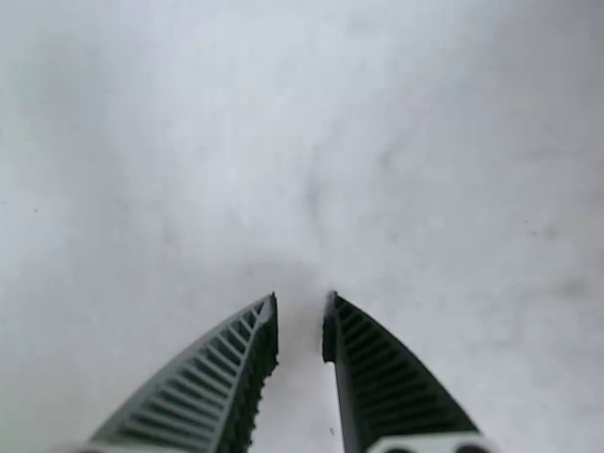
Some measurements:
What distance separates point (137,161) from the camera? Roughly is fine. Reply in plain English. The range from the camera to point (137,161) is 142 millimeters.
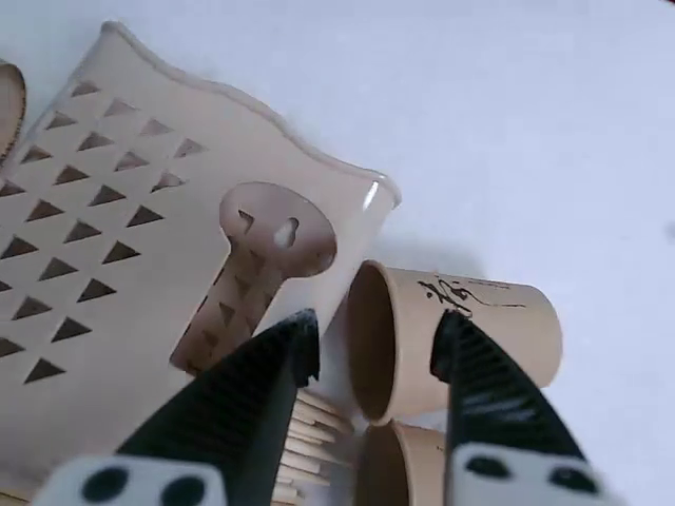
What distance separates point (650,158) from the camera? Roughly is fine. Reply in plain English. The range from the camera to point (650,158) is 302 millimeters.
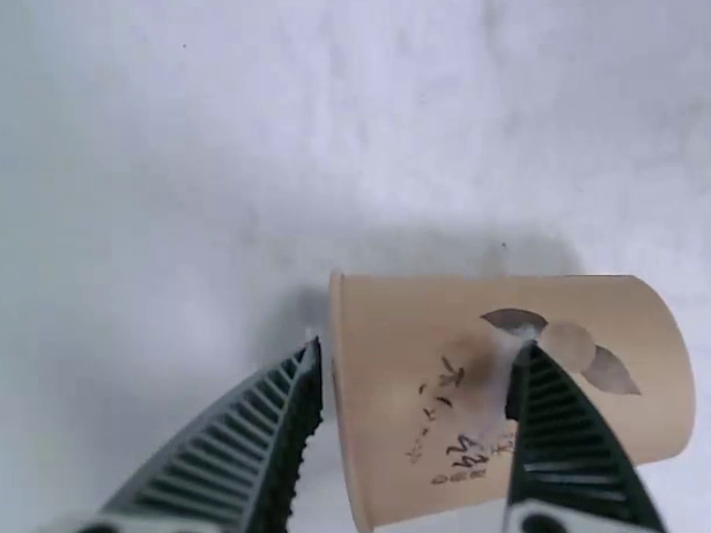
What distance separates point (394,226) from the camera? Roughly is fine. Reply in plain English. The range from the camera to point (394,226) is 175 millimeters.
